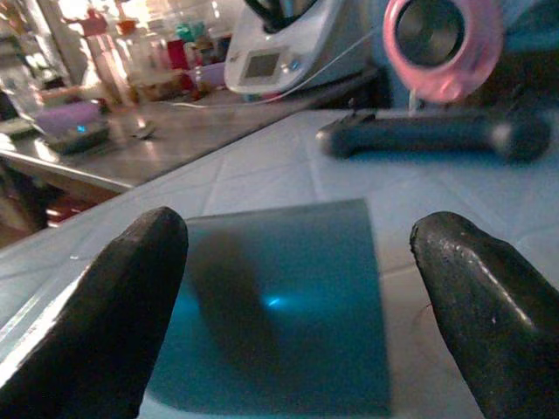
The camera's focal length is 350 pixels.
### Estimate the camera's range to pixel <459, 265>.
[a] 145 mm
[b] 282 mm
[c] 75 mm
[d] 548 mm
c

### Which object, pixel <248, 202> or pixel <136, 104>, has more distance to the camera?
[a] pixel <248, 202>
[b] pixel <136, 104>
b

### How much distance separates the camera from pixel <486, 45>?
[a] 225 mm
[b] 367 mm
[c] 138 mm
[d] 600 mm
b

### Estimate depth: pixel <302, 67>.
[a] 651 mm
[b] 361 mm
a

